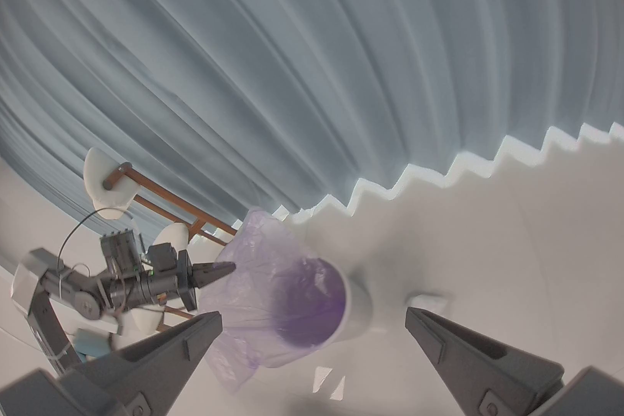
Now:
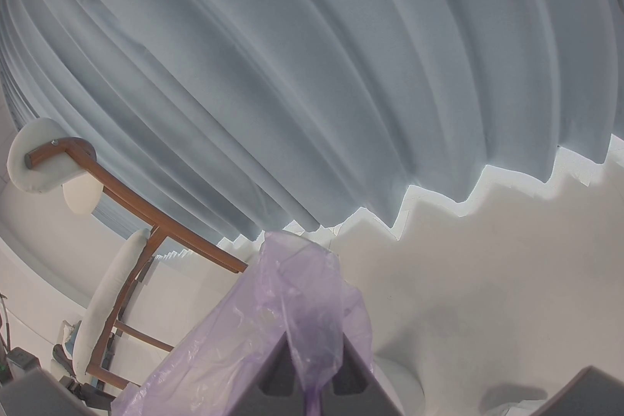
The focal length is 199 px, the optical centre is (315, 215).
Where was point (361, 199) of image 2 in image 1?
[326, 191]
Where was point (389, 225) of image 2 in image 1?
[346, 205]
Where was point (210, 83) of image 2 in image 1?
[231, 125]
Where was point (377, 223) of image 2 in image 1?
[338, 205]
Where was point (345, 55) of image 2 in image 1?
[313, 111]
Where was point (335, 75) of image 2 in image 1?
[308, 125]
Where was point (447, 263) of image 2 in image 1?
[380, 226]
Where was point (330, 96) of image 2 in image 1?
[306, 138]
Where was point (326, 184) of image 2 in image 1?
[304, 182]
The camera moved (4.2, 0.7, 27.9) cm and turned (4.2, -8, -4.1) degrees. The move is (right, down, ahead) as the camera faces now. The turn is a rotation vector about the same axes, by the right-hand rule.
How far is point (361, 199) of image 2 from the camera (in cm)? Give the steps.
In image 1: (326, 191)
Lens distortion: small
Corrected for the turn = (326, 191) rotated by (-4.2, 8, 4.1) degrees = (355, 207)
Parallax in y = 207 − 199 = 8 px, too small to triangulate
Estimated depth ≈ 57.2 cm
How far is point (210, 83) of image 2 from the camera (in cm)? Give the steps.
In image 1: (231, 125)
Lens distortion: too large to triangulate
Estimated depth ≈ 30.7 cm
